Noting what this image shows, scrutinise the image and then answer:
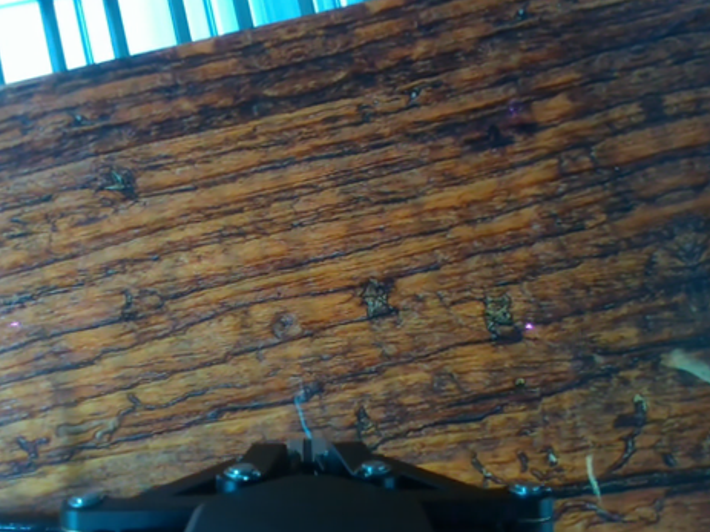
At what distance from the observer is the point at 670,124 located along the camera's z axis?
44.4 centimetres

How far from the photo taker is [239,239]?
429 mm

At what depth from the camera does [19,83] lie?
0.42 meters

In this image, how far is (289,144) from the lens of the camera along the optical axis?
432 millimetres

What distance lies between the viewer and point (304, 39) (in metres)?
0.43

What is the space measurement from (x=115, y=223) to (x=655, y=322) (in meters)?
0.34

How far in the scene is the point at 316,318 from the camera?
43.0cm

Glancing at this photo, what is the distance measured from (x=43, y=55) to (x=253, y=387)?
0.805 ft

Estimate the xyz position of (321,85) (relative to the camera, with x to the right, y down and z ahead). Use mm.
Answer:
(-21, -114, 434)

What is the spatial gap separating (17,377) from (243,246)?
0.16 meters

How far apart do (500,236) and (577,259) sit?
0.05 meters

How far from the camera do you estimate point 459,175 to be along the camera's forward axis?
437mm

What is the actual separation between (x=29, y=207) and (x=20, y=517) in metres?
0.19

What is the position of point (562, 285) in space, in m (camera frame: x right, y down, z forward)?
(0.128, 0.012, 0.438)

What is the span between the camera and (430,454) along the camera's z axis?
1.417ft

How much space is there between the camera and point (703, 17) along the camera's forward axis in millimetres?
446

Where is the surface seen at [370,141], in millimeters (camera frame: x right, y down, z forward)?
(10, -78, 434)

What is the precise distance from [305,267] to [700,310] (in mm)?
245
